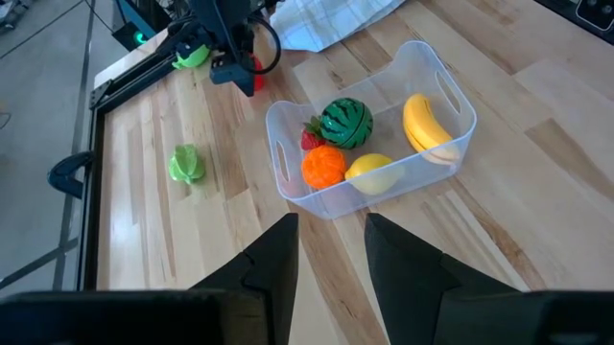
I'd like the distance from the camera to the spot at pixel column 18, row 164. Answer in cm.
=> 247.1
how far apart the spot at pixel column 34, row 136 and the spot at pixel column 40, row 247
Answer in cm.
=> 122.9
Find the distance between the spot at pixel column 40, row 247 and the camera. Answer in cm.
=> 189.4
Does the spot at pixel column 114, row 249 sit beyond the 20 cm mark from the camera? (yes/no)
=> Yes
